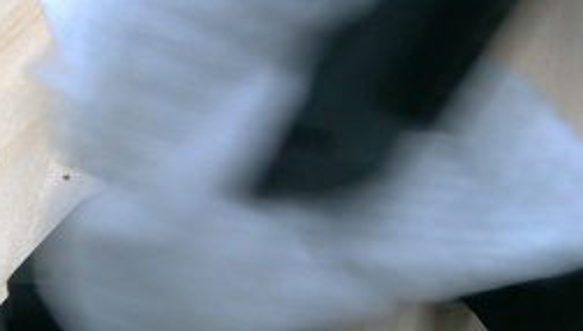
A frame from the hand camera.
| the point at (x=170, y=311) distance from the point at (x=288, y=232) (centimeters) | 1.7 |
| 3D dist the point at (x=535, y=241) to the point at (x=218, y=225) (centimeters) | 3.8 |
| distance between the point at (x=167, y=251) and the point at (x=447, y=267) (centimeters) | 3.4 |
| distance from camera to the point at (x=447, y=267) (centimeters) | 6.1 |
